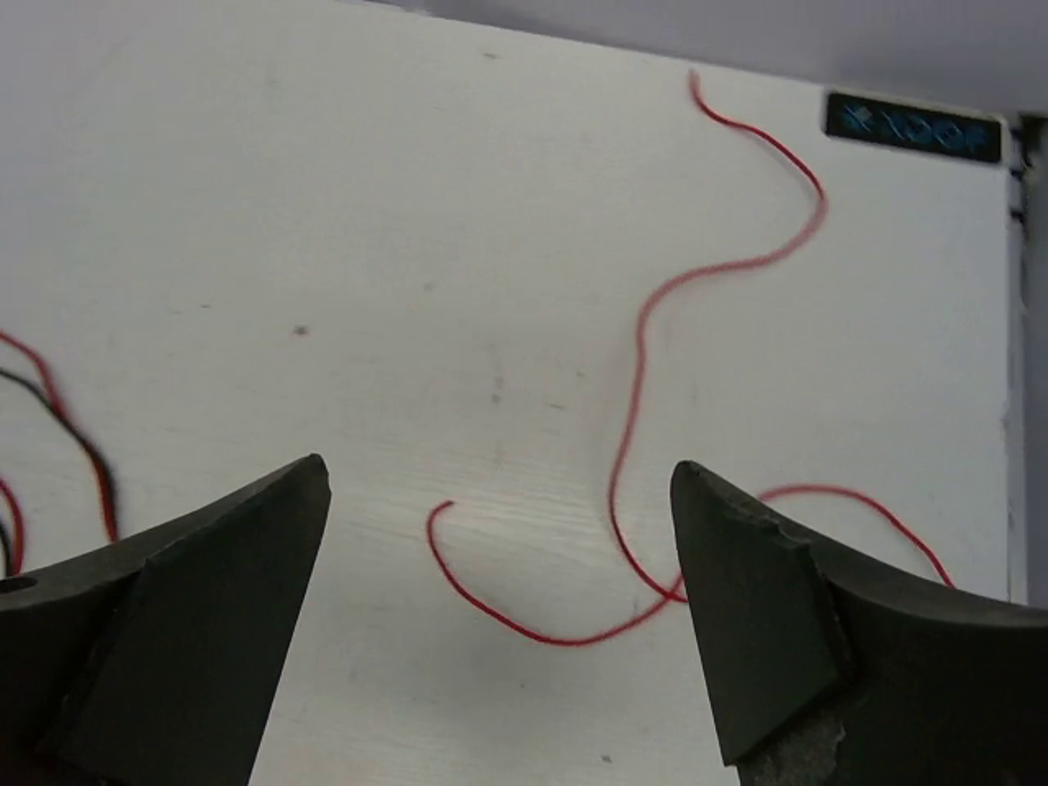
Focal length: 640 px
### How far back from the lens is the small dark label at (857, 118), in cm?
38.8 centimetres.

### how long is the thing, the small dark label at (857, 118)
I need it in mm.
109 millimetres.

